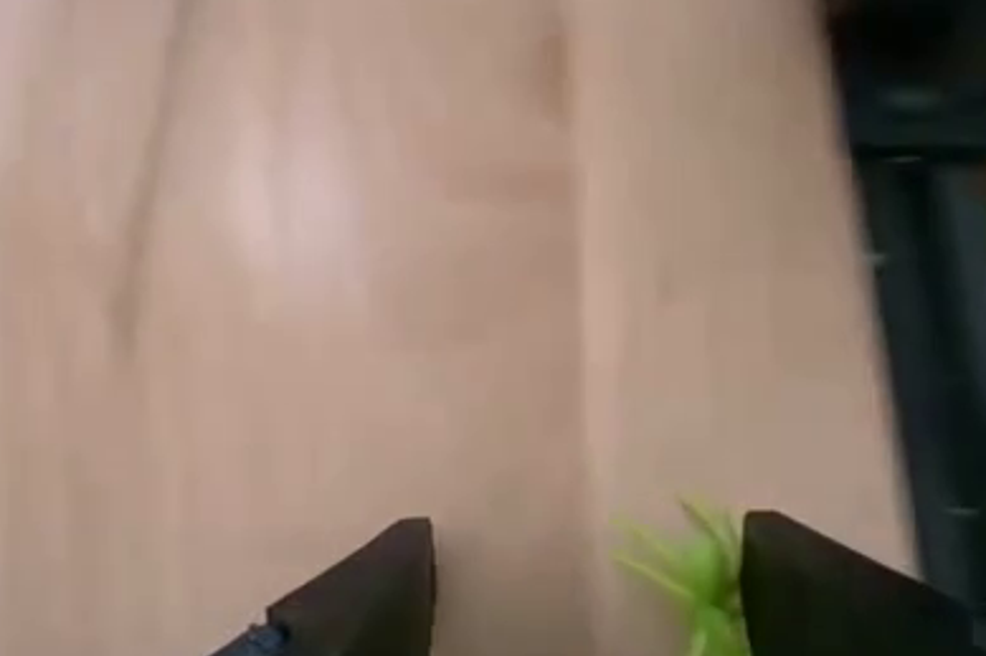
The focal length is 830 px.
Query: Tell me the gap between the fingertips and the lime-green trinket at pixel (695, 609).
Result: 0.7 inches
